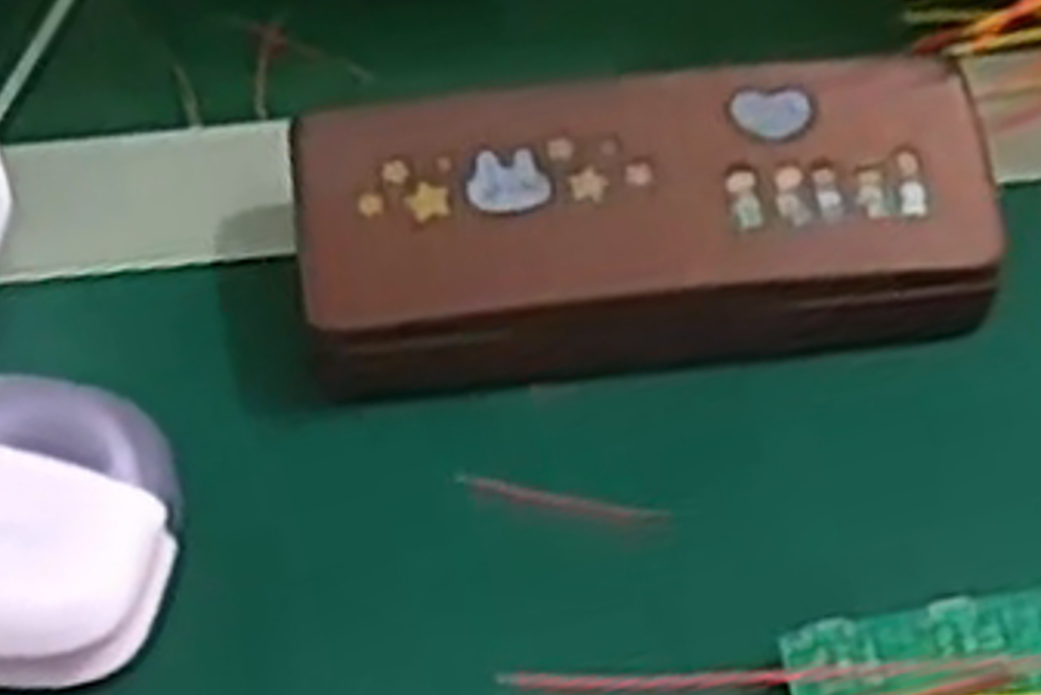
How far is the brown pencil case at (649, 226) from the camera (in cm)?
47.1
